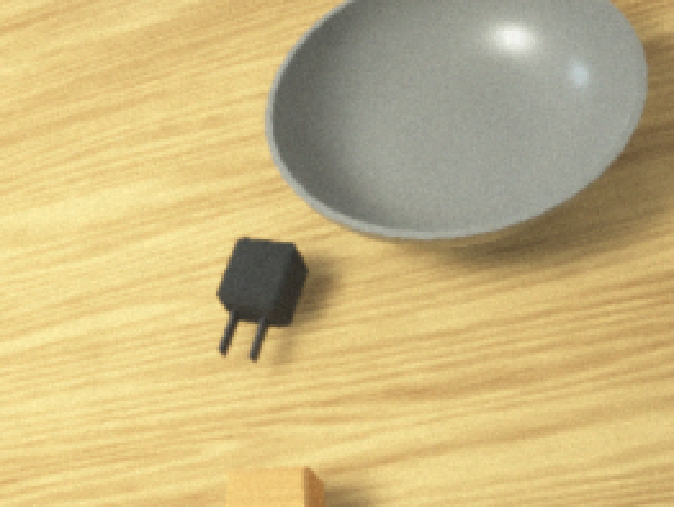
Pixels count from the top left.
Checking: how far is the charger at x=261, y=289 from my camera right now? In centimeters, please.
About 25.3 centimeters from the camera.
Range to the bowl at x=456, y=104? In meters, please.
Somewhere near 0.304 meters.
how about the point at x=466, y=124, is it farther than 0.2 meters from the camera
Yes.
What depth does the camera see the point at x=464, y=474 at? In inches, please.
Its depth is about 8.9 inches.
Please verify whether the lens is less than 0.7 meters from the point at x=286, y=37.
Yes.
